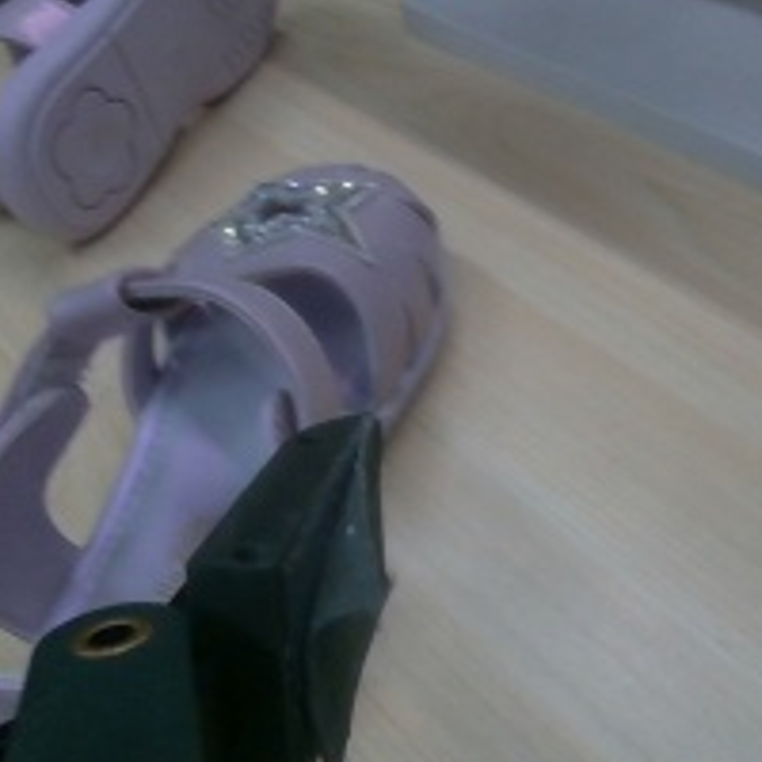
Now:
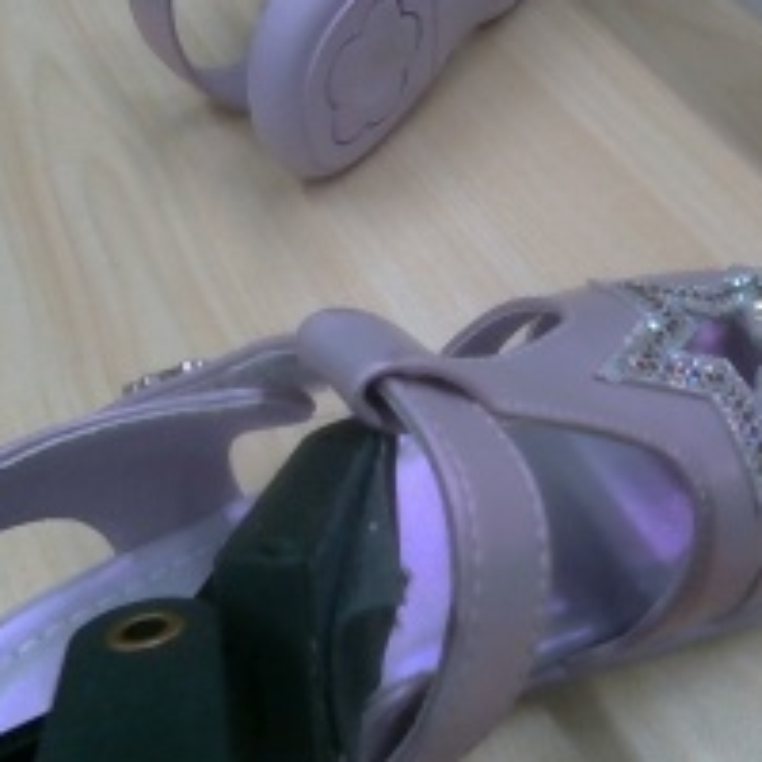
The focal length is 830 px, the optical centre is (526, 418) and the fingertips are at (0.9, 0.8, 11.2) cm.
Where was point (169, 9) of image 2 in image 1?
out of view
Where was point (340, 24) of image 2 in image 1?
[50, 114]
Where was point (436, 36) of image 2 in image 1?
[152, 115]
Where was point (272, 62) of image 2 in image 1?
[4, 154]
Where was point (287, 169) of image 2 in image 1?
[55, 239]
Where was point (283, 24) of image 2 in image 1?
[3, 123]
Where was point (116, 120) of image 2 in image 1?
out of view
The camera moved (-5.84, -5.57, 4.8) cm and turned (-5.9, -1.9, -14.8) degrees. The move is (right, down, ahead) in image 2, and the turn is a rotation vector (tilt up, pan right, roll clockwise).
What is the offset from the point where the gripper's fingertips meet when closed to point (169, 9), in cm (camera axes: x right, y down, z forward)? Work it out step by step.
In image 1: out of view, so can't triangulate
Depth by eye: about 19.4 cm
Right of the camera: about -8.4 cm
Down from the camera: about -9.7 cm
Offset = (right, down, depth) - fingertips = (-8.4, -9.7, 19.4) - (0.9, 0.8, 11.2) = (-9.3, -10.5, 8.2) cm
Between the fingers? no
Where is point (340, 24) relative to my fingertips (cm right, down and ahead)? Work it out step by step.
In image 1: (50, 114)
Lens distortion: small
Corrected for the turn = (50, 114) rotated by (5.9, 1.9, 14.8) degrees = (169, -94)
Disparity in x = 169 - 340 = -171 px
Pixels from centre = 169 - 526 = -357 px
Depth = (focal length * move right - pixels from centre * move ahead) / disparity = (830 * (-5.84) - (-357) * 4.8) / (-171) = (-4847.2 - (-1713.6)) / (-171) = -3133.6 / (-171) = 18.3 cm
Right of the camera = (x - centre x) * depth / focal length = (340 - 526) * 18.3 / 830 = -4.1 cm
Down from the camera = (y - centre y) * depth / focal length = (24 - 418) * 18.3 / 830 = -8.7 cm
Offset = (right, down, depth) - fingertips = (-4.1, -8.7, 18.3) - (0.9, 0.8, 11.2) = (-5.0, -9.5, 7.1) cm
Between the fingers? no
